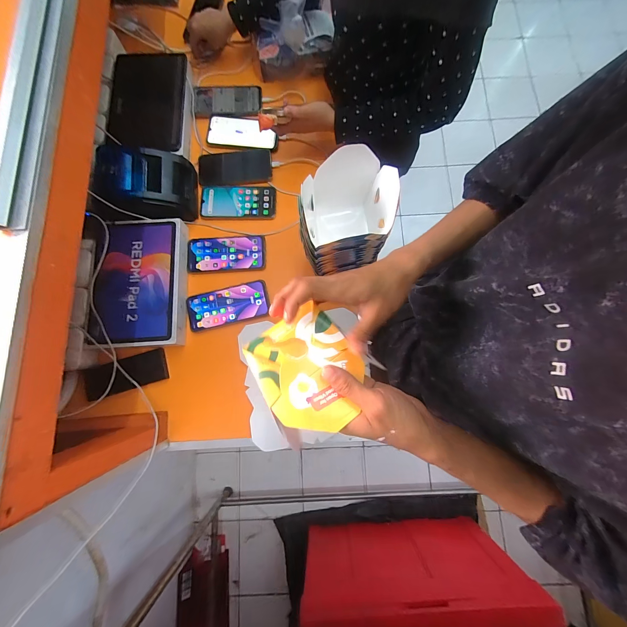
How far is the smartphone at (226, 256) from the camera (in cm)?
59.6
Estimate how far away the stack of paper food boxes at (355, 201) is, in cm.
40.0
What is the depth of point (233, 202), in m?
0.616
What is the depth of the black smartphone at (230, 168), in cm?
62.7
